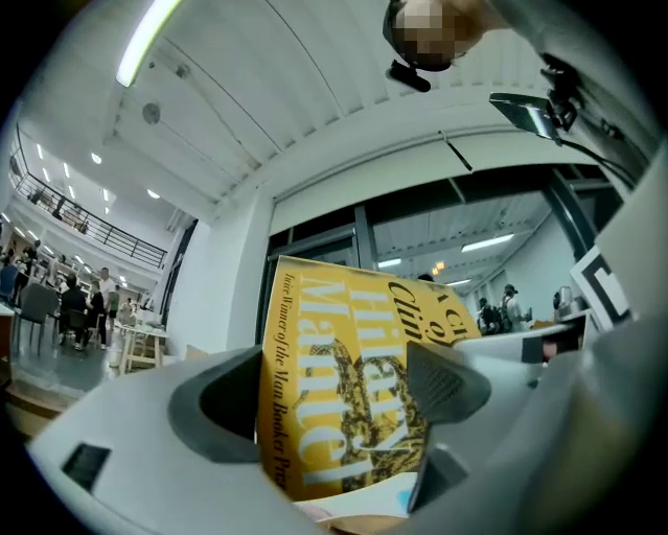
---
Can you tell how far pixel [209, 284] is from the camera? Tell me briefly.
Pixel [209, 284] has a depth from the camera of 1288 mm.
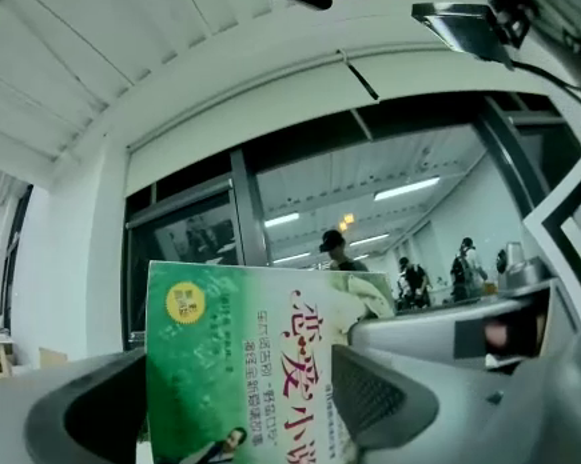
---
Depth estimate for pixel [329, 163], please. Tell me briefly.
The depth of pixel [329, 163] is 2769 mm.
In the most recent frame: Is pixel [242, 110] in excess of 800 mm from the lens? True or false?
True.
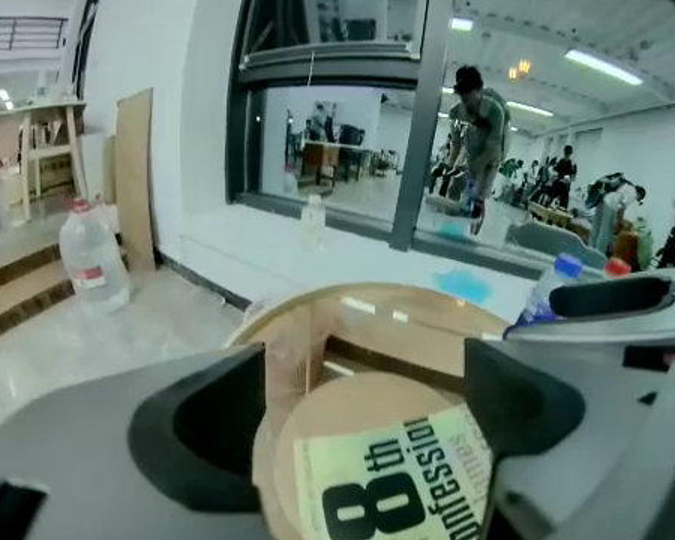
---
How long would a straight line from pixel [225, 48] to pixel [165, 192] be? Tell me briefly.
The real-world distance between pixel [225, 48] and pixel [165, 192] is approximately 740 mm.
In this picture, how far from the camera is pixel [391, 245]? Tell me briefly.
Pixel [391, 245] appears at a camera distance of 832 mm.
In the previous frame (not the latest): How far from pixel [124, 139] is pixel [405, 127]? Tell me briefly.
Between pixel [405, 127] and pixel [124, 139], the distance is 2037 mm.
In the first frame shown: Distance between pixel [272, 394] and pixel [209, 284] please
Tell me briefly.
The distance separating pixel [272, 394] and pixel [209, 284] is roughly 1699 mm.
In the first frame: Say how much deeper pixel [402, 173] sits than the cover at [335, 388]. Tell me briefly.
From the viewpoint, pixel [402, 173] is farther than the cover at [335, 388] by approximately 890 mm.
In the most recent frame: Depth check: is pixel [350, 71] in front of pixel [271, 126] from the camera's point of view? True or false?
True.
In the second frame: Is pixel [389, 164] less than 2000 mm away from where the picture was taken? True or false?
False.
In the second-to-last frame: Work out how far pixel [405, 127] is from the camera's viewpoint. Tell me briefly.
The z-distance from the camera to pixel [405, 127] is 1252 mm.
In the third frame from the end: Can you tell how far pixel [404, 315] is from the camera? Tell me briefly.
Looking through the camera, pixel [404, 315] is about 110 mm away.
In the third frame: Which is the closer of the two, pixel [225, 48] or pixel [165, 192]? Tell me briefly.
Measured from the camera, the closer of pixel [225, 48] and pixel [165, 192] is pixel [225, 48].
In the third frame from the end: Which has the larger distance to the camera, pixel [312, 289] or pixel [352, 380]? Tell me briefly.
Seen from the camera, of pixel [312, 289] and pixel [352, 380] the further one is pixel [312, 289].
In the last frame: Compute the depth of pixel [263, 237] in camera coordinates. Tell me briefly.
The camera is separated from pixel [263, 237] by 882 mm.
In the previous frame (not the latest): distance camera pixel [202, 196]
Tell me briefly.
The camera is separated from pixel [202, 196] by 1035 mm.
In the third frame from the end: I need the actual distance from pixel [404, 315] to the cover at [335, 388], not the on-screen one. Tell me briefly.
The straight-line distance between pixel [404, 315] and the cover at [335, 388] is 71 mm.
